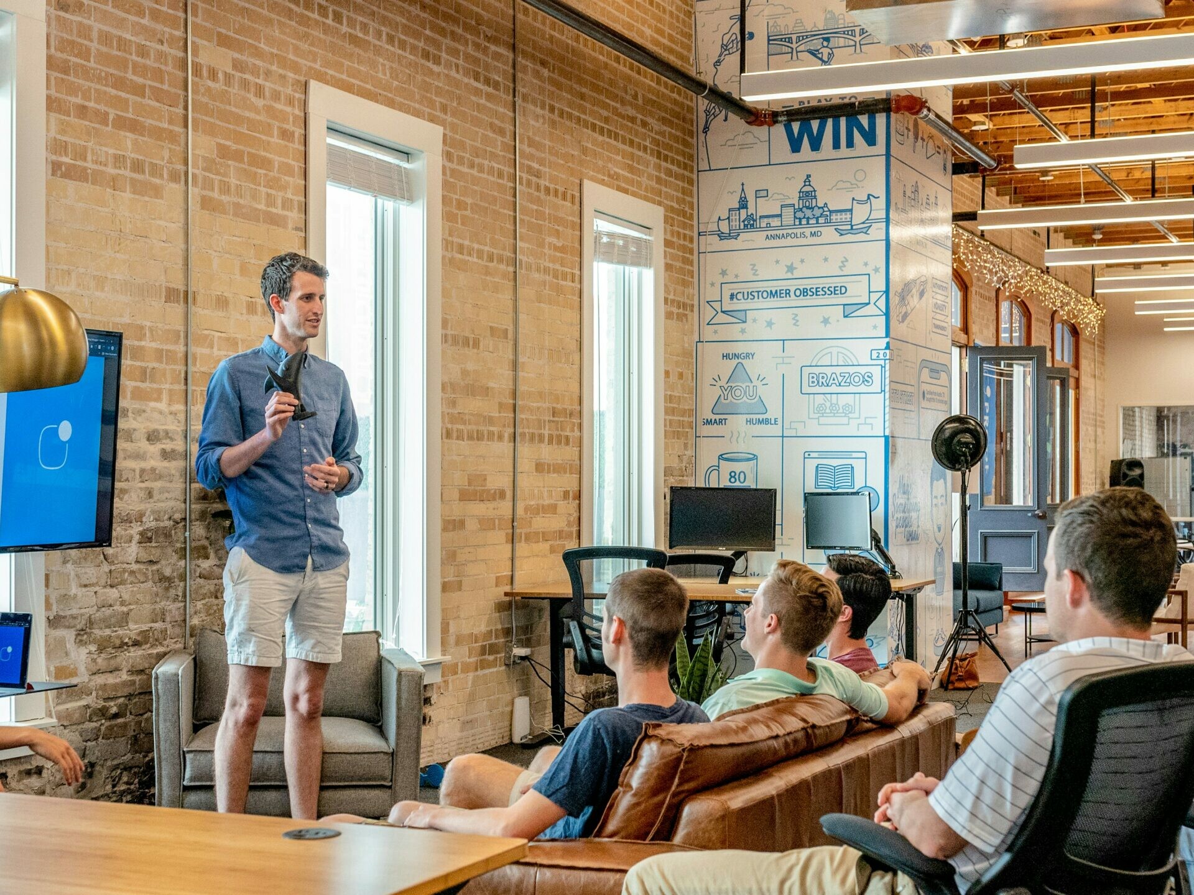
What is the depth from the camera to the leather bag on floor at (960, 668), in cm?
913.3
